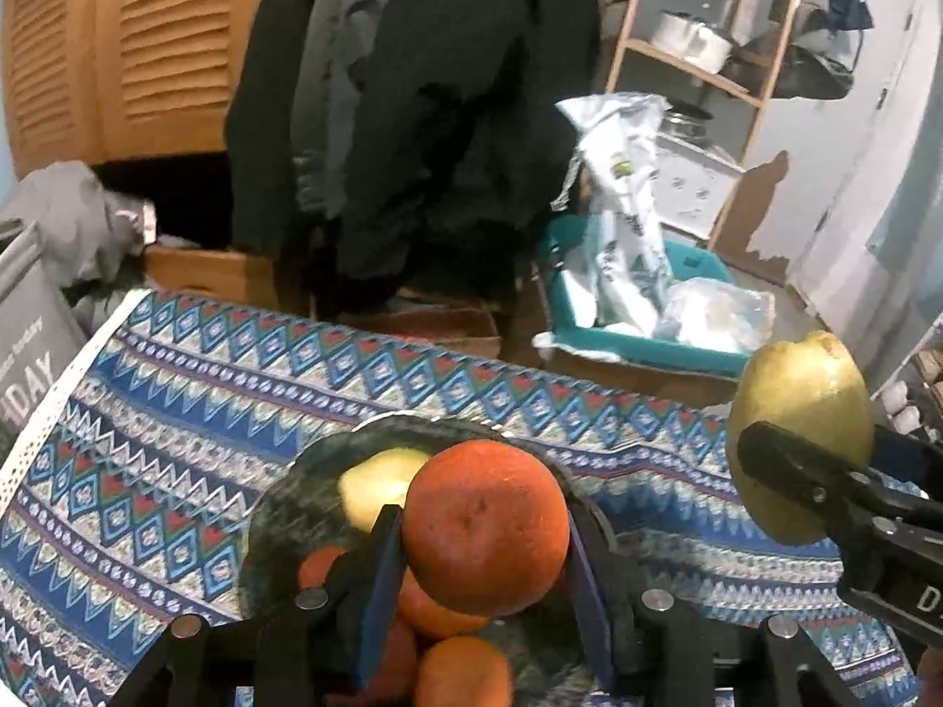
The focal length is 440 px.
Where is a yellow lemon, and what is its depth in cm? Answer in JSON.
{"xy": [371, 493], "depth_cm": 27.0}
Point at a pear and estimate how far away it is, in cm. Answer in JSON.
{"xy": [802, 389], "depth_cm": 11.8}
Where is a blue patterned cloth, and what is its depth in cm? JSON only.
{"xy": [151, 464], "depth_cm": 28.7}
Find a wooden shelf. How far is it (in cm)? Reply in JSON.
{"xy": [739, 90], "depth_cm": 51.7}
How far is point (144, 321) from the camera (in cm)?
35.3
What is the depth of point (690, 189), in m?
0.649
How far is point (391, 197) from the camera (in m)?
0.471
